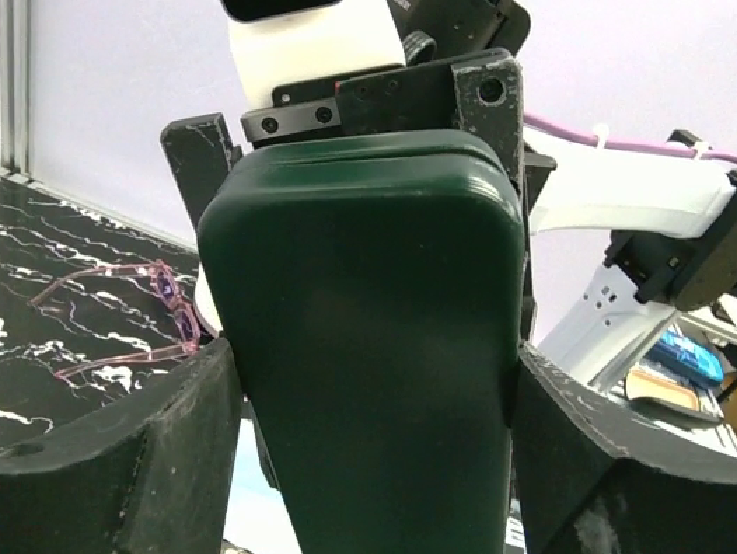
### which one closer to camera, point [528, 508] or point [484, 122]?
point [528, 508]

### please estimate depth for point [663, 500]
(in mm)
65

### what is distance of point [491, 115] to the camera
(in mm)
176

